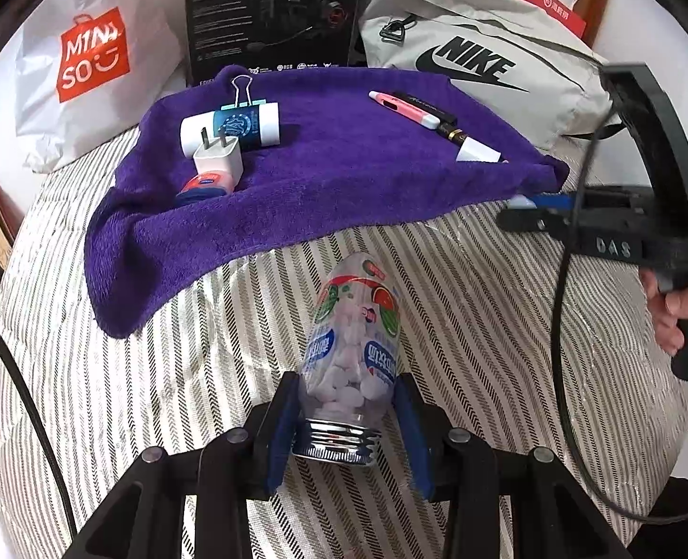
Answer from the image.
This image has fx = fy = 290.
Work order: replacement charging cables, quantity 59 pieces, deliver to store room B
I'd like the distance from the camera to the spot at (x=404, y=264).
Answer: 6.5 inches
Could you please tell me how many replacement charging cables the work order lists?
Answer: The work order lists 59 pieces.
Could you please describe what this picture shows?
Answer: A black gripper is around a clear bottle of pale sweets on a striped cloth, with a purple towel holding small items, two bags and a black box behind it, and a hand holding another black device at the right.
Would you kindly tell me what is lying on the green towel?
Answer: The towel is actually purple, and pens, a white plug adapter and a cylinder with a binder clip are lying on it.
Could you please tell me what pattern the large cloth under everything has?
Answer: Dark stripes on a pale background
